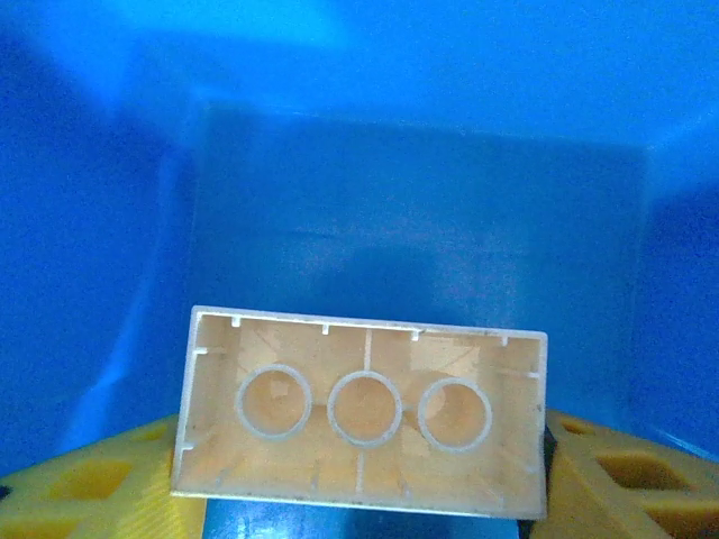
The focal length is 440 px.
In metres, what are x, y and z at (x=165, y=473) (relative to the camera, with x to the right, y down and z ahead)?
(-0.029, 0.031, 0.068)

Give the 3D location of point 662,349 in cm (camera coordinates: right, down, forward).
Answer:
(7.8, 2.0, 11.1)

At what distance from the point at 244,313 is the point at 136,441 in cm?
3.0

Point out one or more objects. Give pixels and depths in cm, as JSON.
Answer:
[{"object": "cream lego", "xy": [360, 410], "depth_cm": 7.4}]

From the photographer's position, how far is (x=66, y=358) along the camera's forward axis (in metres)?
0.084

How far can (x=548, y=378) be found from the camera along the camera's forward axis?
4.78 inches

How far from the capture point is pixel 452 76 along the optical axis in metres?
0.103

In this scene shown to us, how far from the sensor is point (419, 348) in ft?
0.250

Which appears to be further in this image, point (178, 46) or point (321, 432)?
point (178, 46)

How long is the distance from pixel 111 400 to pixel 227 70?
0.272 feet

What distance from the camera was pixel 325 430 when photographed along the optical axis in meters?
0.074

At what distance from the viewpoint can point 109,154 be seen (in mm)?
92

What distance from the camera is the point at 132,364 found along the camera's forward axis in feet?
0.341

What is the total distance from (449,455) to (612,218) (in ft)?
0.287

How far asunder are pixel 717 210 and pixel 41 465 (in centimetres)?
14.2

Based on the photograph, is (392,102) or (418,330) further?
(392,102)

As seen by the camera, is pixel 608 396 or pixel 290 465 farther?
pixel 608 396

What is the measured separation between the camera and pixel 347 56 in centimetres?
10.0
